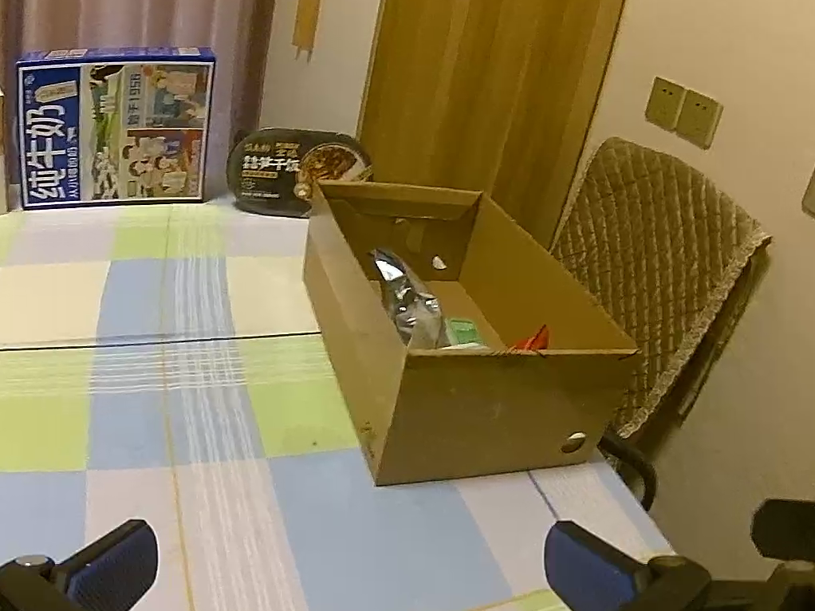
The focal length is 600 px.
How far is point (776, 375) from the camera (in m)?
0.773
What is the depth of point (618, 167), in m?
0.981
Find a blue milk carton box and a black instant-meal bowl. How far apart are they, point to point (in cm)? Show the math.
Blue milk carton box: at (117, 125), depth ≈ 72.8 cm
Black instant-meal bowl: at (297, 169), depth ≈ 82.2 cm
Gap across the image ≈ 25.0 cm
Depth gap = 82.2 − 72.8 = 9.4 cm
Distance = √(gap across the image² + depth gap²) = √(25.0² + 9.4²) = 26.7 cm
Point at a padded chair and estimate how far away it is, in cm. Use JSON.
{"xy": [659, 273], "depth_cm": 90.7}
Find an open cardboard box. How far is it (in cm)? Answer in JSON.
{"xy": [492, 400], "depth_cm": 43.7}
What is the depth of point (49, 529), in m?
0.378
